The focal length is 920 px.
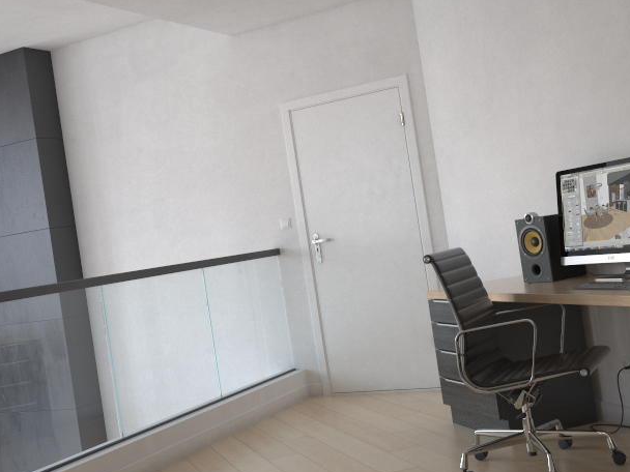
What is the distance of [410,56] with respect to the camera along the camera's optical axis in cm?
618

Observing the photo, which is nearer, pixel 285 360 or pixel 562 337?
pixel 562 337

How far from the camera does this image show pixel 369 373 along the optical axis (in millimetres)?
6457

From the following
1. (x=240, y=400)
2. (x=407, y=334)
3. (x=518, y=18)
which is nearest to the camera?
(x=518, y=18)

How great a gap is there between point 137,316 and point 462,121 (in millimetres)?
2315

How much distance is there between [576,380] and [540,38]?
1.76 meters

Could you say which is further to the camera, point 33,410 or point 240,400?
point 240,400

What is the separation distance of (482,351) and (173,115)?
375cm

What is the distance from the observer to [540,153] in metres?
4.99

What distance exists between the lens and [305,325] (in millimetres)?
6659

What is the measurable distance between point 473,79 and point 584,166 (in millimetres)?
1152

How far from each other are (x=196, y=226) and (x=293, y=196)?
0.88 meters

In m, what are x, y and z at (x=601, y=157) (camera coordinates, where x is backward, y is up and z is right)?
(-4.51, 0.38, 1.37)

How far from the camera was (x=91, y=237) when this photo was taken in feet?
24.6

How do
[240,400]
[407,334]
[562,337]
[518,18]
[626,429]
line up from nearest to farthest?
[562,337] → [626,429] → [518,18] → [240,400] → [407,334]

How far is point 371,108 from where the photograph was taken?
6.33 metres

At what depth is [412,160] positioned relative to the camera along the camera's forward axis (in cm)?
621

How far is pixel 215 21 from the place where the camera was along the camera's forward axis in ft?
20.5

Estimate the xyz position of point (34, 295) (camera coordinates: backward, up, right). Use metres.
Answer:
(-4.43, -0.29, -1.37)

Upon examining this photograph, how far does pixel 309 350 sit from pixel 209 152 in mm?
1665

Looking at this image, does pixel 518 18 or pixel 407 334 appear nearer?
pixel 518 18

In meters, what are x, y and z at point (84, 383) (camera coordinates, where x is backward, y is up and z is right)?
(-4.70, -0.77, -1.19)

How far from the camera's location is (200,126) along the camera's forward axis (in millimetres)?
6947
